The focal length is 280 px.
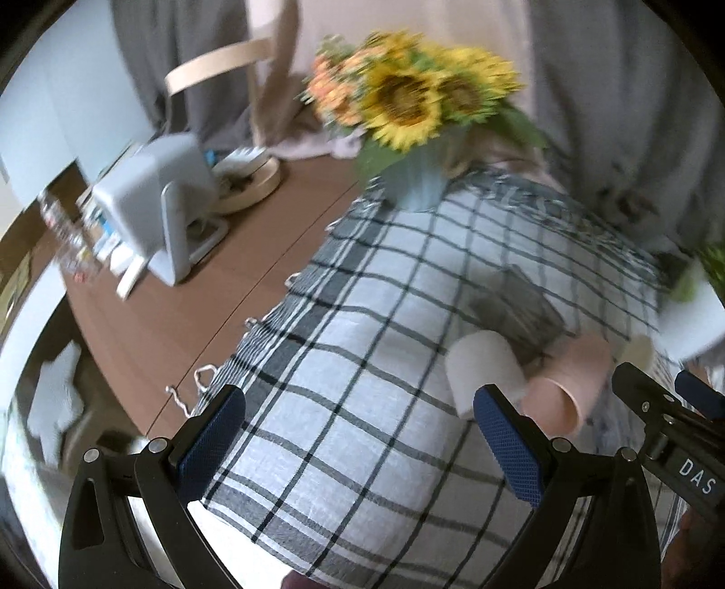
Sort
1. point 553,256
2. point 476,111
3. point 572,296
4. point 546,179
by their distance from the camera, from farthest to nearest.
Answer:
point 546,179 > point 553,256 > point 572,296 > point 476,111

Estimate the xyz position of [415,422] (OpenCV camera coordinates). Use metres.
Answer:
(0.052, 0.106, 0.238)

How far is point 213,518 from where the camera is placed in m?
0.183

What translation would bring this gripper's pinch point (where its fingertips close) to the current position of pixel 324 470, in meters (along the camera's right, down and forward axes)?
(-0.031, 0.110, 0.085)

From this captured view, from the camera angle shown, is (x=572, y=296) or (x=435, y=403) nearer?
(x=435, y=403)

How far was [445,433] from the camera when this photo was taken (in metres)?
0.230

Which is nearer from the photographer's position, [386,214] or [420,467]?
[420,467]

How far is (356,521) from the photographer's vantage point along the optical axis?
0.187 metres

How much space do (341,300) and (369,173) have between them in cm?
14.8

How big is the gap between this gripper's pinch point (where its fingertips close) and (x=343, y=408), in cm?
13.3

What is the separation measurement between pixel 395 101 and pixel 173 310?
0.376 m

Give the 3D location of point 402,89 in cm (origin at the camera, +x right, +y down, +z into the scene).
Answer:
(4.2, -21.3, 20.7)

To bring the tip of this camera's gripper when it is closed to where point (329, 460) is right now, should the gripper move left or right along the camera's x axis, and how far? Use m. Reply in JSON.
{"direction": "left", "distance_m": 0.026}

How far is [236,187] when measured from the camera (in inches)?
16.75

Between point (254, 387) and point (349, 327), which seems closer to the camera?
point (254, 387)

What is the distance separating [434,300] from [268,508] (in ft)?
0.918

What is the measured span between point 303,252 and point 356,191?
164 millimetres

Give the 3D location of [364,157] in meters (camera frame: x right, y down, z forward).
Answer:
(0.006, -0.179, 0.298)

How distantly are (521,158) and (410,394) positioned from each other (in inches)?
17.82

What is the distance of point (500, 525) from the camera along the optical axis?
0.561ft

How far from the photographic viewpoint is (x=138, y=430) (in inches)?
9.06

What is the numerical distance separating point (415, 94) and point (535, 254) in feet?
0.940

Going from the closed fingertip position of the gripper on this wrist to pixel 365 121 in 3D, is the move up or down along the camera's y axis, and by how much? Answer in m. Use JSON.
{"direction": "up", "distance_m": 0.224}

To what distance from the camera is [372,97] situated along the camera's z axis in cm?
21.7

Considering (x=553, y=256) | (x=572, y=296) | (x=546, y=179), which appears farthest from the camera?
(x=546, y=179)

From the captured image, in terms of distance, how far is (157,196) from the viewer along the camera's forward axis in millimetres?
251

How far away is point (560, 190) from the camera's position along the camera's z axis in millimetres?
382
